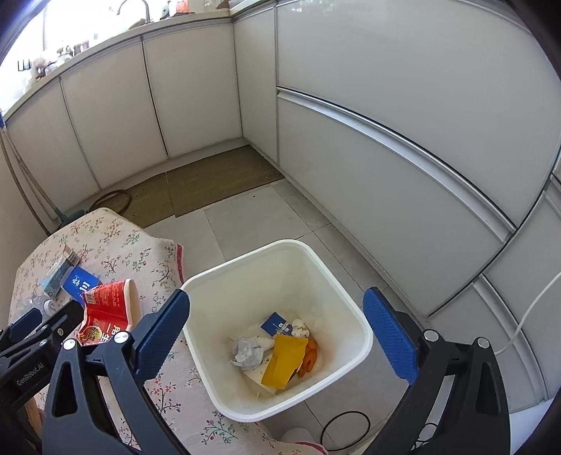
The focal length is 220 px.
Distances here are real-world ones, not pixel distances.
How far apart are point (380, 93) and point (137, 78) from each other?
0.903m

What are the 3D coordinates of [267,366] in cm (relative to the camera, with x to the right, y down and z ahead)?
(-1.9, 28.6, 39.2)

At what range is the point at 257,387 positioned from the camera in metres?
0.373

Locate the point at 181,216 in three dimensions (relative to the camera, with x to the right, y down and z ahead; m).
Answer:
(-0.366, -0.057, 0.778)

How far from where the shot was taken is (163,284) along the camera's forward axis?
0.305 metres

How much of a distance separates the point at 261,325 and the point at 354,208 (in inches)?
14.70

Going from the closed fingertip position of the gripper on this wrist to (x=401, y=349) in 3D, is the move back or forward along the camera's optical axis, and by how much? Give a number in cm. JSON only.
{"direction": "back", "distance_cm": 6.5}

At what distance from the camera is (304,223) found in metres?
0.741

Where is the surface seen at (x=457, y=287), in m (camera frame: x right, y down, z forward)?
(0.349, 0.107, 0.298)

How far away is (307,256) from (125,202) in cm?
94.2

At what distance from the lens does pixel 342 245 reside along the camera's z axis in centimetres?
67.2

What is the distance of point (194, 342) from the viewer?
0.245 m

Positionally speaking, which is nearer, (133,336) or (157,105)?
(133,336)

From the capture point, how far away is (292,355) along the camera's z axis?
0.400m

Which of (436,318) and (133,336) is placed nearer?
(133,336)

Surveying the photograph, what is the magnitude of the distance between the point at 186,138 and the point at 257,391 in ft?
3.412

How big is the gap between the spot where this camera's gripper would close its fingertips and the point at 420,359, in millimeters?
91

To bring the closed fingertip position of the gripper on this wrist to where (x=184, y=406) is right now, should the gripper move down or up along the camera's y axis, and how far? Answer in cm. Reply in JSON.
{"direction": "down", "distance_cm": 17.7}

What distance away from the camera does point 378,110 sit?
33.3cm

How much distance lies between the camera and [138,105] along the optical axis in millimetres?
673

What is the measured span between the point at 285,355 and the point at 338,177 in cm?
44.8

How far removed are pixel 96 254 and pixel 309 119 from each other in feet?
2.044

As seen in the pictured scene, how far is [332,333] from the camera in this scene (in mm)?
353

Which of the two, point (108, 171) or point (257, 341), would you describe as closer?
point (257, 341)

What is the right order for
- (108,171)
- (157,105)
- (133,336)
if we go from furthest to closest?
(108,171) → (157,105) → (133,336)

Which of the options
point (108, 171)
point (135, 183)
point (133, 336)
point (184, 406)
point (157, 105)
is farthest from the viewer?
point (135, 183)

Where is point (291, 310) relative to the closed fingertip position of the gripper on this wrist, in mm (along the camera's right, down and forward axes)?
(35, 151, 363)
